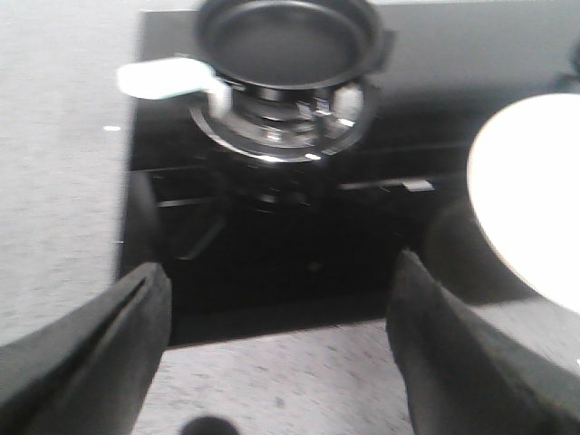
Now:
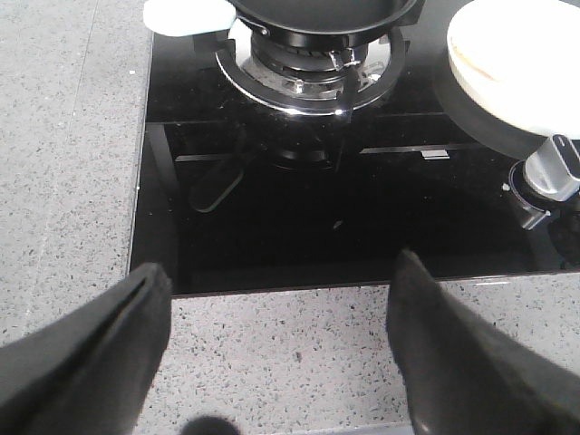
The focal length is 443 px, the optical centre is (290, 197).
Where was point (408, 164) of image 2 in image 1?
[382, 203]
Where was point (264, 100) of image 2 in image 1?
[241, 149]
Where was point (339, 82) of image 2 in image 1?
[314, 130]
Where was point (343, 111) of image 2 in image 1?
[318, 158]
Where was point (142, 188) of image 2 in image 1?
[127, 242]
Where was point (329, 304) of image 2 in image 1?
[309, 347]
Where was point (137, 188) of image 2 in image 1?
[119, 242]
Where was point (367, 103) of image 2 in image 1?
[342, 149]
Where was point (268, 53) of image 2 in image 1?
[245, 105]
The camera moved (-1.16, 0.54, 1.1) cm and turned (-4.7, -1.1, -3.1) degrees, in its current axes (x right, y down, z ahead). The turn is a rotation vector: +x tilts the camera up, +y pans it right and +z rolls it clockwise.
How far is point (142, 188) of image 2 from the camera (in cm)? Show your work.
In image 1: (127, 242)
Lens distortion: small
Corrected for the turn = (127, 242) rotated by (4.7, 1.1, 3.1) degrees = (136, 197)
Disparity in y = 197 - 188 = 9 px, too small to triangulate
Depth by eye ≈ 33.5 cm
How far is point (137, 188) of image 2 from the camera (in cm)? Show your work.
In image 1: (119, 242)
Lens distortion: small
Corrected for the turn = (119, 242) rotated by (4.7, 1.1, 3.1) degrees = (128, 196)
Disparity in x = 128 - 137 = -9 px, too small to triangulate
Depth by eye ≈ 33.6 cm
